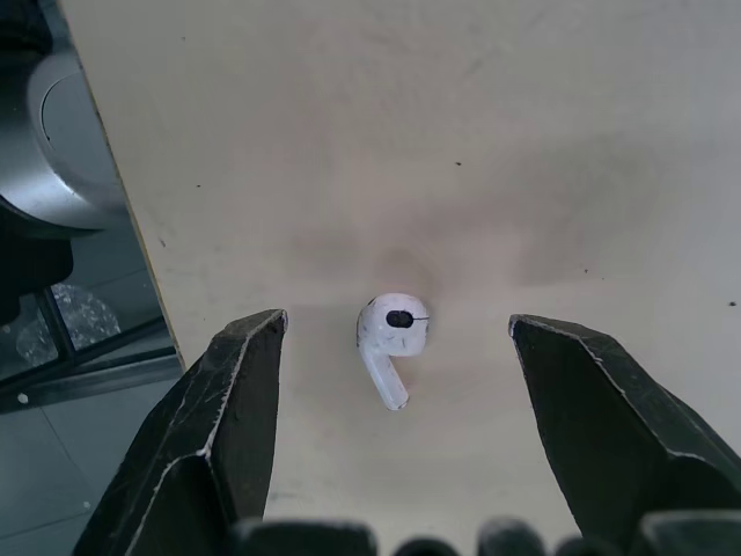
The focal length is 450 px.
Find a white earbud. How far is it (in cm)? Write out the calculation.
Location: (391, 324)
Opposite edges: (377, 388), (400, 294)
Size in the image = sqrt((400 - 377)^2 + (388 - 294)^2) = 97 px
Real size: about 2.4 cm
Depth = focal length * real size / size in the image = 450 * 2.4 / 97 = 11.1 cm
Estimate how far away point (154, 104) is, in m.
0.097
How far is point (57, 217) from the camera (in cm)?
21.4
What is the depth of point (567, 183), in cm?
9.9
